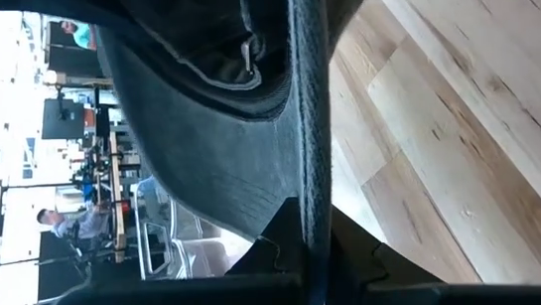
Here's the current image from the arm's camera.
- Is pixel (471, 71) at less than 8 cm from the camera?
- no
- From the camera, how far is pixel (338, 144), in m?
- 0.238 m
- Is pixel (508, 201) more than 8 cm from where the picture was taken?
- yes
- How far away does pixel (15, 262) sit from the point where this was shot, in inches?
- 123.3 in
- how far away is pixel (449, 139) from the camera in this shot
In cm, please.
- 16.0 cm
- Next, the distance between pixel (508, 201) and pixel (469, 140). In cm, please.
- 3.3 cm
